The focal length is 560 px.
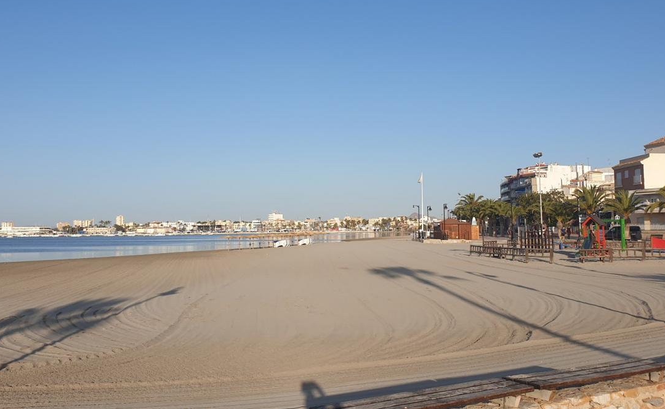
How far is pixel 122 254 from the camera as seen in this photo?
59137 mm

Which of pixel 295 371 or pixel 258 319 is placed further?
pixel 258 319

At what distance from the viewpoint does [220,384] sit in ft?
25.3

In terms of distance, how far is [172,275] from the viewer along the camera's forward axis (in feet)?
89.4

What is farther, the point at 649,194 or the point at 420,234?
the point at 420,234

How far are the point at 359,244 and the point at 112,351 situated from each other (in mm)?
55302

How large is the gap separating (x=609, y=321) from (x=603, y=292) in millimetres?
5297

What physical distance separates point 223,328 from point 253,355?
118 inches

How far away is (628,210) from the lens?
51.9 m

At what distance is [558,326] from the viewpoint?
1142 centimetres

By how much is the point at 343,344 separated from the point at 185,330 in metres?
3.81

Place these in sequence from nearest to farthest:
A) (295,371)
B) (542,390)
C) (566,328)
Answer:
(542,390)
(295,371)
(566,328)

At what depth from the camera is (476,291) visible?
1746 cm

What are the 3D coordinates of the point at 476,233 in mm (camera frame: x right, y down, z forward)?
(18066, 3680, 69792)

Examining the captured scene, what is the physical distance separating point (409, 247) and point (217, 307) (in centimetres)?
3689

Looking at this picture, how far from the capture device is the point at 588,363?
793 cm

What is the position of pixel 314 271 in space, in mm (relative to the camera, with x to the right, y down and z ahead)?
(-876, 3227, 26912)

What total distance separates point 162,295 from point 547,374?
14.7 m

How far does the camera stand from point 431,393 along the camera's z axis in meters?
5.22

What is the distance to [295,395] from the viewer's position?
702 cm

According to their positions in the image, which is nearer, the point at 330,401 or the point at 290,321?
the point at 330,401

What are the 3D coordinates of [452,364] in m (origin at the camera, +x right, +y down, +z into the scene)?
(1.77, 2.37, 8.27)

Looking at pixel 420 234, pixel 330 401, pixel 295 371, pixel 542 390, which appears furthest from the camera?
pixel 420 234
